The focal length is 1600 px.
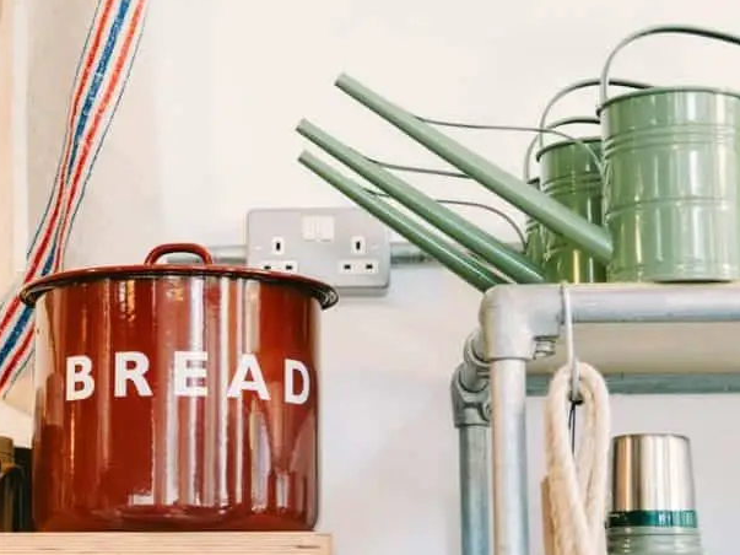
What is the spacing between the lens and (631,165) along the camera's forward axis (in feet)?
3.61

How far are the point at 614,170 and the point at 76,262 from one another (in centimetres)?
47

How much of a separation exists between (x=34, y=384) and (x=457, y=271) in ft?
1.10

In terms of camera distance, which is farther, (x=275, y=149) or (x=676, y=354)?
(x=275, y=149)

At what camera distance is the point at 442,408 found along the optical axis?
147cm

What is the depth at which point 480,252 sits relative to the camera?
1145 mm

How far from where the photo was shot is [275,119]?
152 cm

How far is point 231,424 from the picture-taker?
1108mm

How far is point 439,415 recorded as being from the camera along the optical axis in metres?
1.47

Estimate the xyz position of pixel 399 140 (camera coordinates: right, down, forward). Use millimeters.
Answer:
(27, -128, 1510)

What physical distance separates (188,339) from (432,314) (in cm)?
42

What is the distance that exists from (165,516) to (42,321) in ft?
0.59

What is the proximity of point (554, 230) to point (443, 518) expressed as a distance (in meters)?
0.44

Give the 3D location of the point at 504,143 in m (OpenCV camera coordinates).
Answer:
(0.13, -0.13, 1.51)

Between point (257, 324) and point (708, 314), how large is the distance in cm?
31

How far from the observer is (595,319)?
3.44 feet

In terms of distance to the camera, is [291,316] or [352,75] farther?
[352,75]

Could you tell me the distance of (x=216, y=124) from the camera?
1.52m

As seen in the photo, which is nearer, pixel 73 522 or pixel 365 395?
pixel 73 522

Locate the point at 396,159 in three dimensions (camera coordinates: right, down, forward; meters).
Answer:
(0.02, -0.11, 1.50)

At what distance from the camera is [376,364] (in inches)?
58.2
